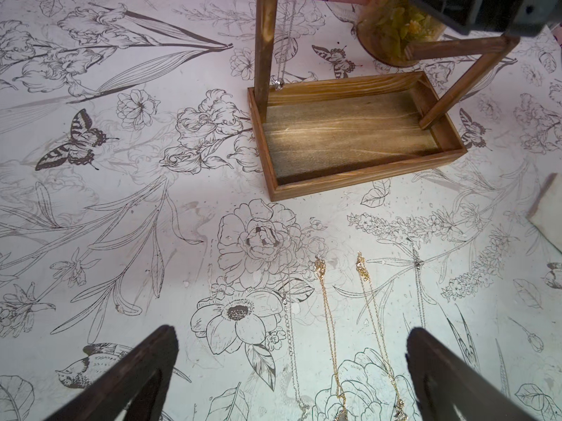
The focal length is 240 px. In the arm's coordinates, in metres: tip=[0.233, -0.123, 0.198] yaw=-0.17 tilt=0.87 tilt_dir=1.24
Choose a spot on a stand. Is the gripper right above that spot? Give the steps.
Stand: pixel (349, 134)
Where the gripper would land: (262, 319)
Error right in the image ≈ 0.125 m
Error up in the image ≈ 0.249 m
Image right, in the arm's axes = (cos(yaw), sin(yaw)) = (cos(-0.17), sin(-0.17)) = (0.986, -0.169)
Image up, in the arm's axes = (-sin(yaw), cos(yaw)) = (0.169, 0.986)
Move = error right × image right + error up × image up = 0.125 × (0.986, -0.169) + 0.249 × (0.169, 0.986) = (0.165, 0.224) m
Target = tip + move = (0.233, -0.123) + (0.165, 0.224) = (0.398, 0.101) m
Length of the move = √(0.165² + 0.224²) = 0.278 m
Lined up (within 0.02 m)? 0.278 ≥ 0.02, so no
